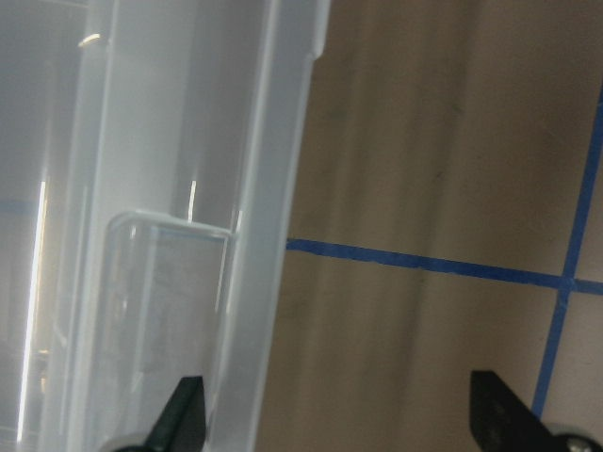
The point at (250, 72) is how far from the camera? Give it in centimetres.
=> roughly 30.4cm
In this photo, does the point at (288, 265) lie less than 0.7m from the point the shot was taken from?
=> yes
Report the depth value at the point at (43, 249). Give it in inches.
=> roughly 12.0in
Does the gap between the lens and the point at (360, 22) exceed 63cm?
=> no
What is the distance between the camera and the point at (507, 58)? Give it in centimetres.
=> roughly 31.3cm
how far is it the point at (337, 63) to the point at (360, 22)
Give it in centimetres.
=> roughly 3.2cm
